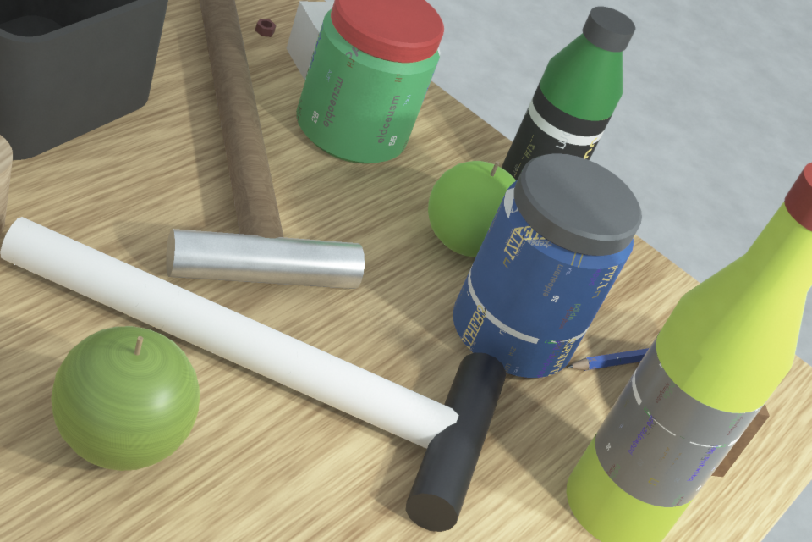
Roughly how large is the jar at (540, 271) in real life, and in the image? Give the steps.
True span ~ 12.3 cm
Opposite edges: (493, 356), (600, 165)
Apparent span = sqrt((600 - 493)**2 + (356 - 165)**2) = 219 px
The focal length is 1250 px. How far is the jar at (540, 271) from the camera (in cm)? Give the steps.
Distance = focal length * true span / apparent span = 1250 * 12.3 / 219 = 70.2 cm
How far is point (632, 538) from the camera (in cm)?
65.1
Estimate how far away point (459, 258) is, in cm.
79.2
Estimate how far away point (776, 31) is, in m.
2.719
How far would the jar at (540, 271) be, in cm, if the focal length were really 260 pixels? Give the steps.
Distance = focal length * true span / apparent span = 260 * 12.3 / 219 = 14.6 cm
